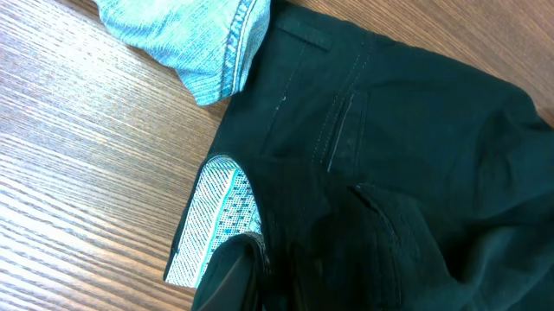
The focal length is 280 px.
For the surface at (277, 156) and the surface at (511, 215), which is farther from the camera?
The surface at (511, 215) is the more distant one.
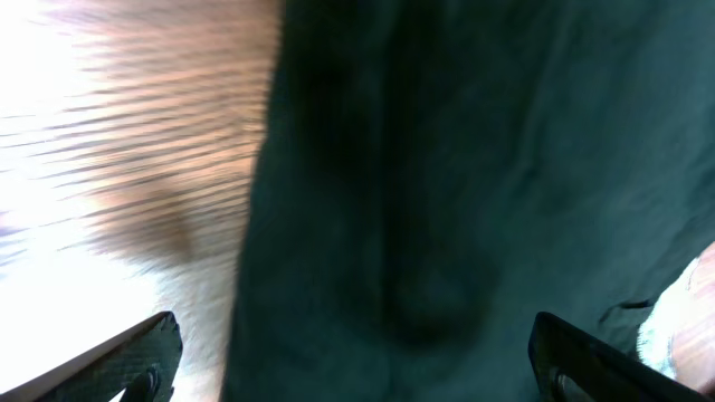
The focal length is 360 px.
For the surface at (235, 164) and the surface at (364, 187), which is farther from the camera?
The surface at (364, 187) is the more distant one.
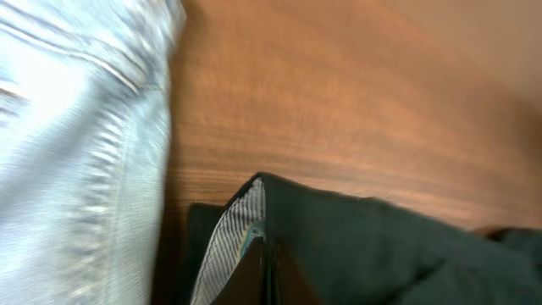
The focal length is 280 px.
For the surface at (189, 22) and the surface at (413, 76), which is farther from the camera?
The surface at (413, 76) is the more distant one.
